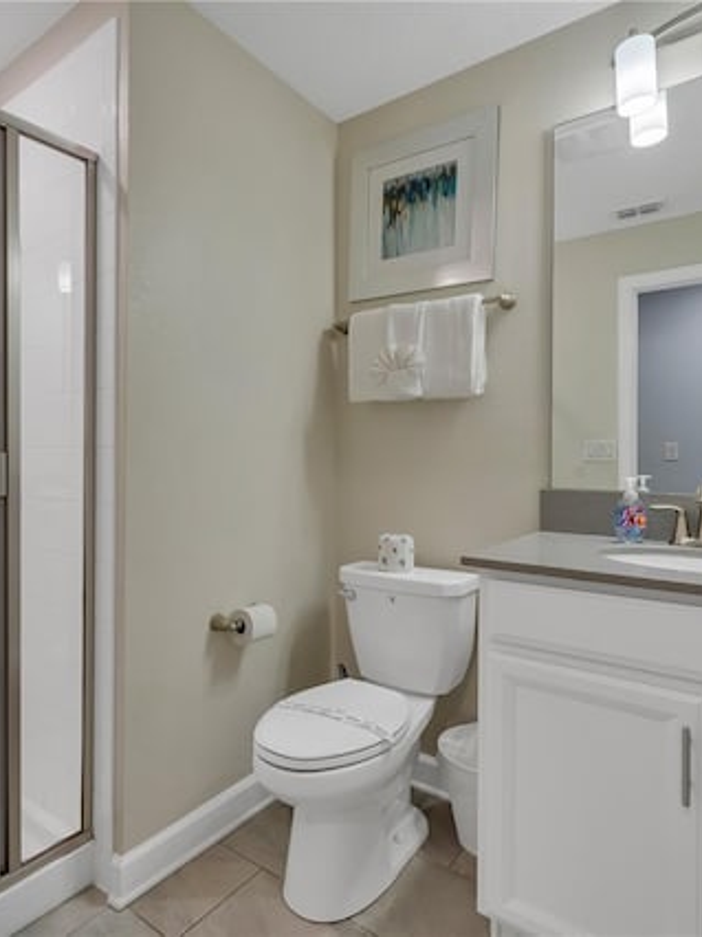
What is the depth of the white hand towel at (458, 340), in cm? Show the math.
Edges: (454, 296), (454, 398)
Physical size ≈ 30.7 cm
Size in pixels = 398 - 296 = 102 px
Focal length ≈ 610 px
Depth = focal length · physical size / size in pixels = 610 · 30.7 / 102 = 183.6 cm
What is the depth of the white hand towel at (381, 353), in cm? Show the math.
Edges: (386, 306), (385, 402)
Physical size ≈ 30.5 cm
Size in pixels = √((386 - 385)² + (402 - 306)²) = 96 px
Depth = focal length · physical size / size in pixels = 610 · 30.5 / 96 = 193.8 cm
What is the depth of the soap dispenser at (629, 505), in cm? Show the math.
Edges: (633, 475), (630, 543)
Physical size ≈ 17.3 cm
Size in pixels = √((633 - 630)² + (543 - 475)²) = 68 px
Depth = focal length · physical size / size in pixels = 610 · 17.3 / 68 = 155.2 cm
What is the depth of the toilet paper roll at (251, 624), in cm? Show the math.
Edges: (230, 617), (278, 617)
Physical size ≈ 13.9 cm
Size in pixels = 278 - 230 = 48 px
Depth = focal length · physical size / size in pixels = 610 · 13.9 / 48 = 176.6 cm
